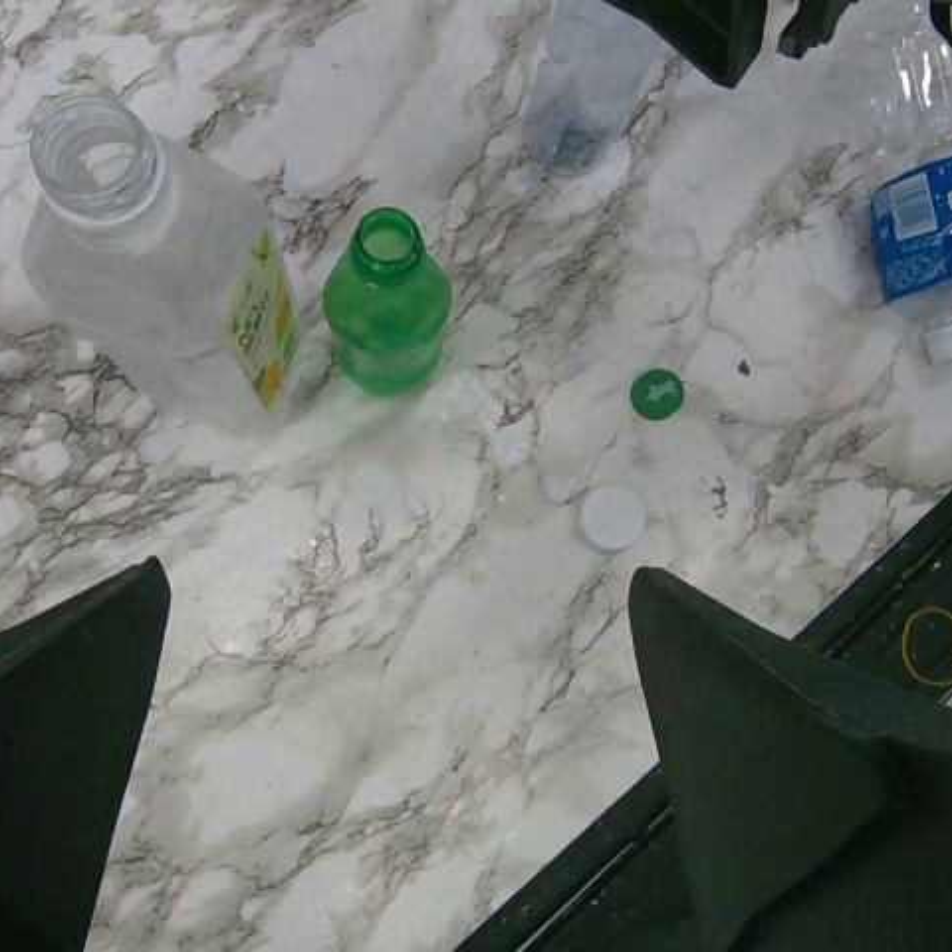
Suppose the lens is sharp at the distance of the green cap at (657, 395). Is the bottle at (151, 252) blurry from being in front of the focus or behind the focus?
In front of the focus

Moving the center of a region of interest from the green cap at (657, 395) over to the bottle at (151, 252), is the horizontal move to the left or right?
Left

Moving straight at a fixed speed, which of the bottle at (151, 252) or the green cap at (657, 395) would take the camera more seconds to touch?
The green cap

Which word wrongly describes where the bottle at (151, 252) is relative to the green cap at (657, 395), left or right?
Right

